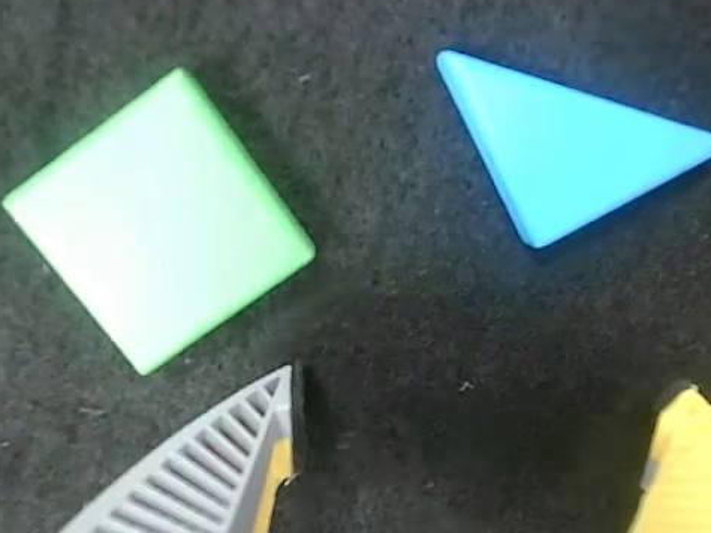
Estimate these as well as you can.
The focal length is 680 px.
Can you tell how far the light blue triangle @ 568,144 is from the camera, in cm? A rough figure will do. Digits only.
Answer: 11
How far into the scene is point 702,32, counting from the camera, in cm? A rough figure will do. Digits only.
Answer: 11
Tell me the distance between the camera and the green square @ 157,220. (in cm) A rough figure will do. Digits only.
Answer: 11
How far off is point 368,86 from whoever took this picture, in cm? A rough figure will do. Digits only.
Answer: 11
What is the distance between the camera and point 383,372, in cm? A rough figure will do. Digits only.
Answer: 12
What's the camera's distance to point 618,96, in cm? A rough figure will do. Digits only.
Answer: 11
What's the distance to point 373,370 from the camera position, in cm? A rough figure will do. Digits only.
Answer: 12
Distance of point 139,234 from camera < 4 cm? Yes or no?
Answer: No
